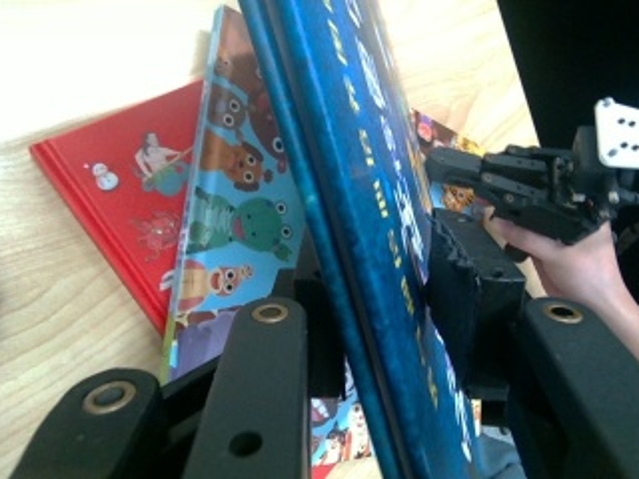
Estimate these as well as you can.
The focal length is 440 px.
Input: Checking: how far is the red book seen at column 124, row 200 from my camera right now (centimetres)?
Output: about 22.0 cm
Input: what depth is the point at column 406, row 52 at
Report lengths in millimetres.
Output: about 368 mm
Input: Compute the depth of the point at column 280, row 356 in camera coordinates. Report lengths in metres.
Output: about 0.065 m
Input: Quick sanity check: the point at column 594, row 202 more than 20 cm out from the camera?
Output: yes
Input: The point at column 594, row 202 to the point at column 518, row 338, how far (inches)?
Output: about 10.5 in
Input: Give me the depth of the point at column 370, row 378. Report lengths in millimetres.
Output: about 76 mm
